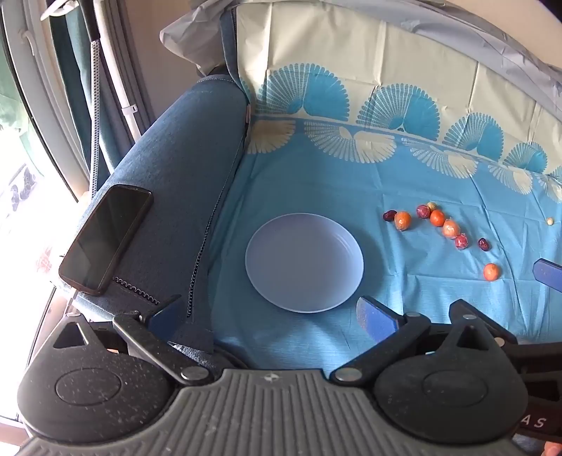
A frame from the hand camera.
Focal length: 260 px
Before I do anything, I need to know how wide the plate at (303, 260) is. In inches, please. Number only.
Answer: 7.7
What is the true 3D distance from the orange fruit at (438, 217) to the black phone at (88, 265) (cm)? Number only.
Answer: 61.7
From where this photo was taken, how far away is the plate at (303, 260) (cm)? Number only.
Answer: 44.1
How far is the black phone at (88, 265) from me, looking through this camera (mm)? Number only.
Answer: 250
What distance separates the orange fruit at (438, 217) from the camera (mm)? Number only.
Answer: 479
